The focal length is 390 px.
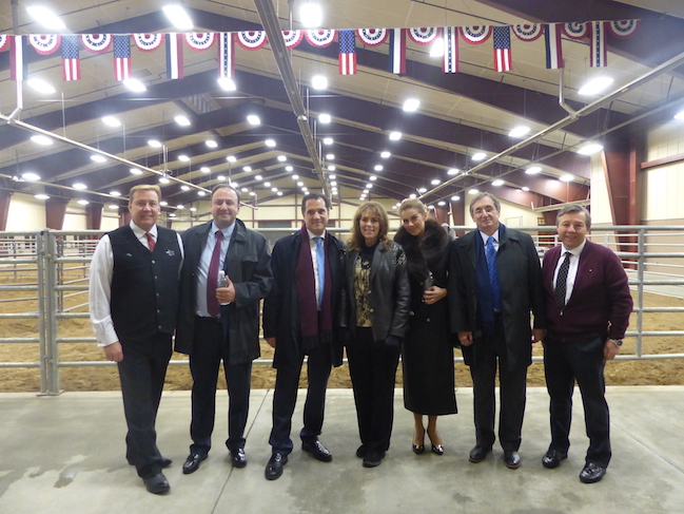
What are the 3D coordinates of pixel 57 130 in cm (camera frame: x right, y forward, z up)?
(-941, 1288, 418)

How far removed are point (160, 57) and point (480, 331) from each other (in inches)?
416

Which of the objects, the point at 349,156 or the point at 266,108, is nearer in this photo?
the point at 266,108

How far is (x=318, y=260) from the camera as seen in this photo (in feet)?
8.00

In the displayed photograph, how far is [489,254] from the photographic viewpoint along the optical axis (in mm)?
2418

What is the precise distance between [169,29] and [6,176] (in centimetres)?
1215

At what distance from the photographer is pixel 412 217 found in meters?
2.38

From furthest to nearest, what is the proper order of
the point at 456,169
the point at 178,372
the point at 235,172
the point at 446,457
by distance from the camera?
the point at 235,172 → the point at 456,169 → the point at 178,372 → the point at 446,457

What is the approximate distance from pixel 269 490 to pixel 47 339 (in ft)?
8.71

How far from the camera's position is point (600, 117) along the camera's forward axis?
10844 millimetres

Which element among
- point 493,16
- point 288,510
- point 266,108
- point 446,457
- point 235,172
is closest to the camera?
point 288,510

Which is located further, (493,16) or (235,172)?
(235,172)

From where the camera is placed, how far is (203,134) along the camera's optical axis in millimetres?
16875

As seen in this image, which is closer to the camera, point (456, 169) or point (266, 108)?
point (266, 108)

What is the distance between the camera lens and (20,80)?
21.6 ft

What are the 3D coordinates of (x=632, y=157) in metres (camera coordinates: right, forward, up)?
(8.78, 11.76, 2.99)

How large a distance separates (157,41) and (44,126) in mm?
8229

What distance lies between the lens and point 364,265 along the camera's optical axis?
2352 mm

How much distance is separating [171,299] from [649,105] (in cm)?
1242

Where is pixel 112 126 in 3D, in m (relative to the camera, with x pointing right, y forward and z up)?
(-8.28, 14.04, 4.71)

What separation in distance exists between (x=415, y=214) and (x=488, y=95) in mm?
8815

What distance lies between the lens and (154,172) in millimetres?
16828

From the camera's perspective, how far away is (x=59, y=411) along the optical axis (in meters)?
3.13
